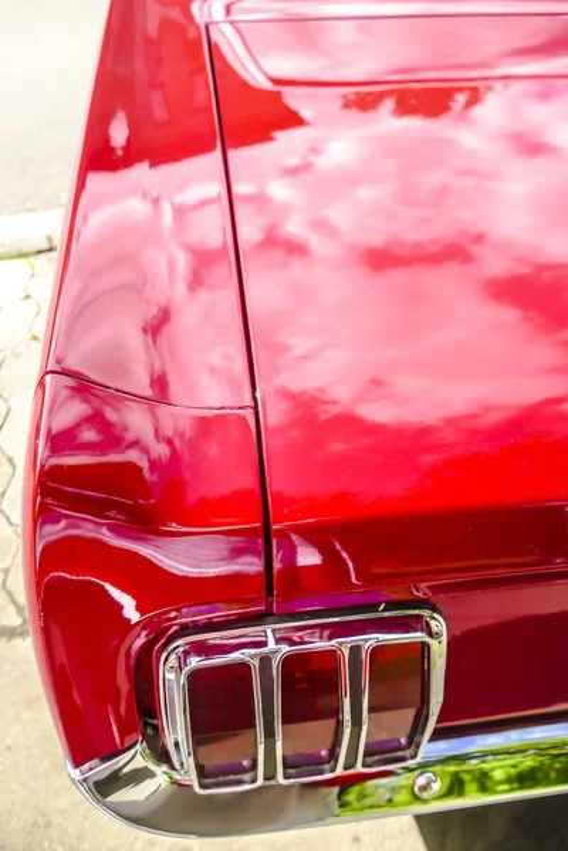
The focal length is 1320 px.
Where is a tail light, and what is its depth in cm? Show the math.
Pixel: (301, 699)
Edges: (162, 725), (443, 671)
Span in the image = sqrt((443 - 162)^2 + (725 - 671)^2) = 286 px
Real span ≈ 22.9 cm
Depth = focal length * real span / span in the image = 1320 * 22.9 / 286 = 105.7 cm
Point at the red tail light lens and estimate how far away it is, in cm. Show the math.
Pixel: (310, 711)
Edges: (308, 773), (313, 650)
Span in the image = sqrt((313 - 308)^2 + (773 - 650)^2) = 123 px
Real span ≈ 10.0 cm
Depth = focal length * real span / span in the image = 1320 * 10.0 / 123 = 107.3 cm
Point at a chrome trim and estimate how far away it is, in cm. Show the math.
Pixel: (276, 653)
Edges: (162, 715), (443, 661)
Span in the image = sqrt((443 - 162)^2 + (715 - 661)^2) = 286 px
Real span ≈ 22.2 cm
Depth = focal length * real span / span in the image = 1320 * 22.2 / 286 = 102.5 cm
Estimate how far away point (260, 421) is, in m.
1.036
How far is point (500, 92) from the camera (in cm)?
133.0
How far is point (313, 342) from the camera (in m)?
1.081
